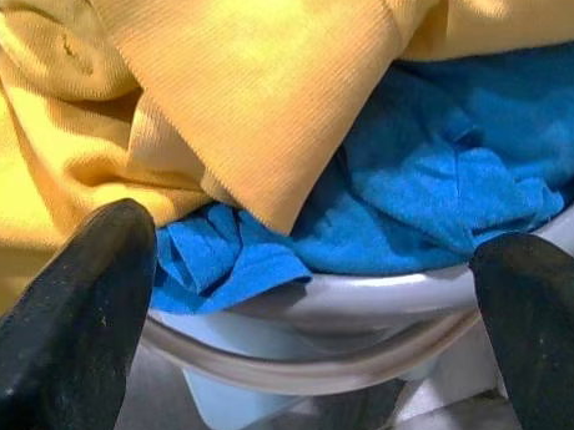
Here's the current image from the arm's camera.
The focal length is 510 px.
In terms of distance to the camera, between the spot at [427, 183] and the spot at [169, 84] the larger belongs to the spot at [427, 183].
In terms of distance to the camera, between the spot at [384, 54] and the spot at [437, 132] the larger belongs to the spot at [437, 132].
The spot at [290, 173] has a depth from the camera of 0.139 metres.
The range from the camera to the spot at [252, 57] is 0.125 metres.
